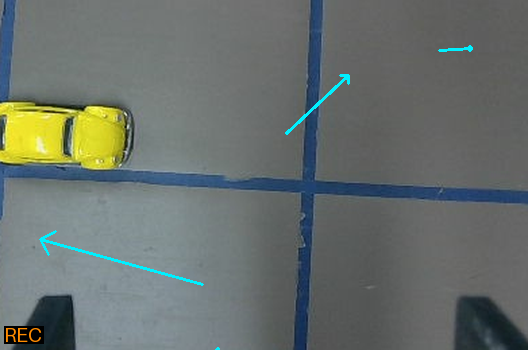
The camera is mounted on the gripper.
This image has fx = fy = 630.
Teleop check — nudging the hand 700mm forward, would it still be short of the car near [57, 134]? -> no
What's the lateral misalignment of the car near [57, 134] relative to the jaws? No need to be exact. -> 126mm to the left
